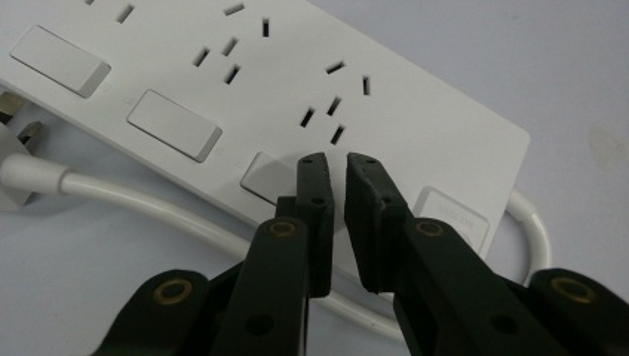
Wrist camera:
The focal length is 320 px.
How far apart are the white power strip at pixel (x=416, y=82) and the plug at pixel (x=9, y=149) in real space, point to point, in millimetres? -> 143
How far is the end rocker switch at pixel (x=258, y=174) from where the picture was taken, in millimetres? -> 111
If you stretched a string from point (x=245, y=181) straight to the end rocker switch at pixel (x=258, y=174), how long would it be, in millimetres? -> 5
